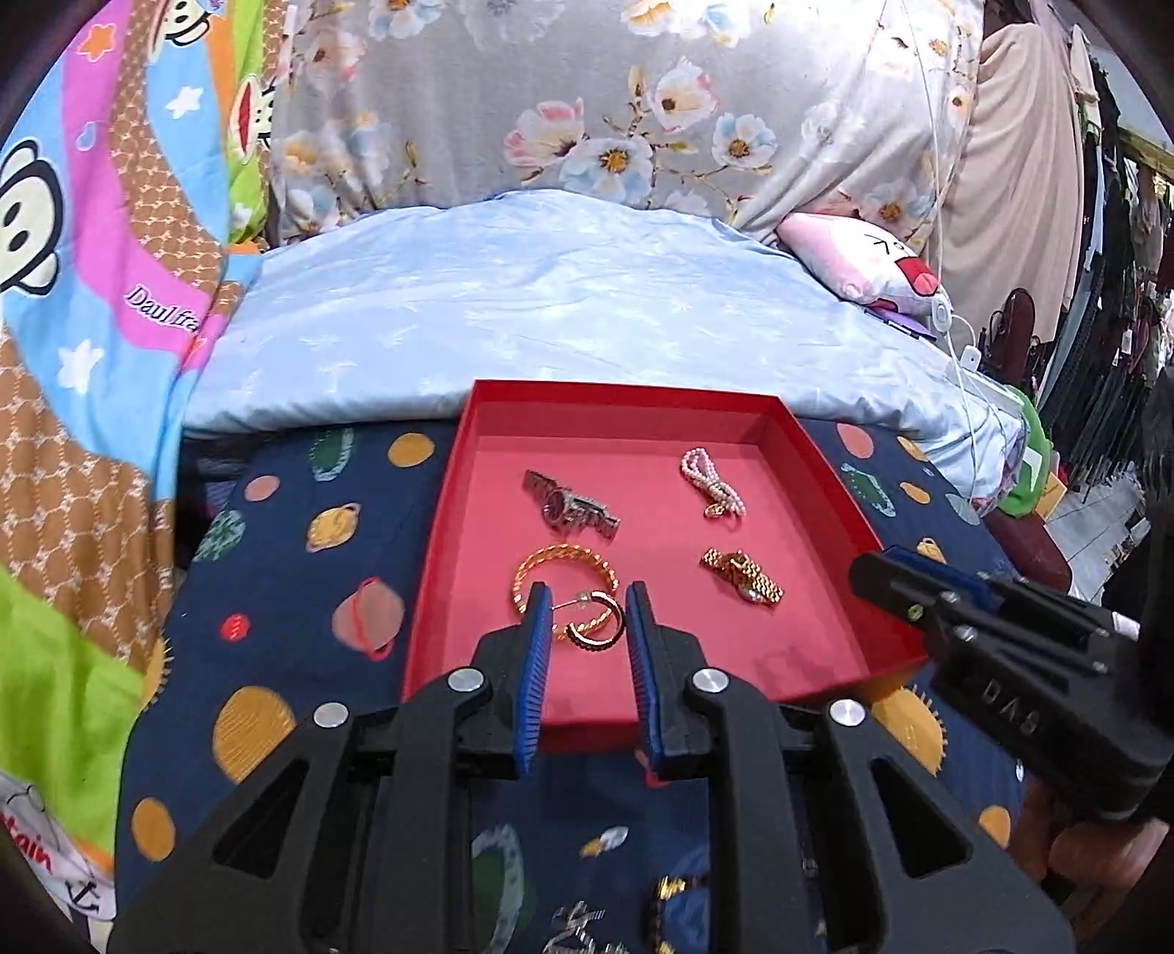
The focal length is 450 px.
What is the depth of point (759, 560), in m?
0.271
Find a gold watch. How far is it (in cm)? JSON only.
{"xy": [740, 577], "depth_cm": 24.7}
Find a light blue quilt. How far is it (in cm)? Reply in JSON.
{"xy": [513, 293], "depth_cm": 49.9}
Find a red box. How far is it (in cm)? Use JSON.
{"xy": [822, 469], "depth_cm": 27.8}
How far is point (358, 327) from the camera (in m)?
0.394
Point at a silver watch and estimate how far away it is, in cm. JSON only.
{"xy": [569, 503], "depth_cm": 27.1}
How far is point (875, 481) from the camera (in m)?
0.350
